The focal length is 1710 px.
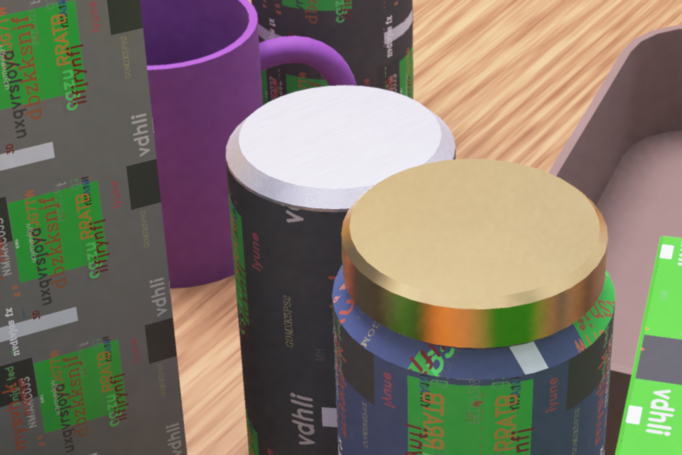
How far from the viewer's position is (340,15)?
2.188 feet

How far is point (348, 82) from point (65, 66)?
0.775ft

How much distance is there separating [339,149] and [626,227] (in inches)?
8.24

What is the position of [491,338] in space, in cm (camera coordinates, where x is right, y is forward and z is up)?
(3.4, 38.9, -2.5)

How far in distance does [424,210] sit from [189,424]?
18.7cm

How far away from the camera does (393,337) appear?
1.312 ft

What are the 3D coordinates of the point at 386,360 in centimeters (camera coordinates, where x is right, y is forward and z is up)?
(1.1, 39.9, -3.1)

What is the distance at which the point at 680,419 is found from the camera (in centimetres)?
29.8

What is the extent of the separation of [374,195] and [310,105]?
8.9cm

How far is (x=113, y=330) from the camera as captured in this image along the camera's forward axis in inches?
18.04

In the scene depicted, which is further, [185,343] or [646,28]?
[646,28]

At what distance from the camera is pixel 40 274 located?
0.439 m

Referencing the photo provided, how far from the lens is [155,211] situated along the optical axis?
445 mm

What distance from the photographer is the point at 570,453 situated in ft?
1.362

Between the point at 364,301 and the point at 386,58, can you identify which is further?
the point at 386,58

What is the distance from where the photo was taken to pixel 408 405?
0.402 meters

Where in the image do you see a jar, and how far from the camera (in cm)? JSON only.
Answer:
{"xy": [472, 315], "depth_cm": 38.6}

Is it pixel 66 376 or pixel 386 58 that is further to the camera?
pixel 386 58
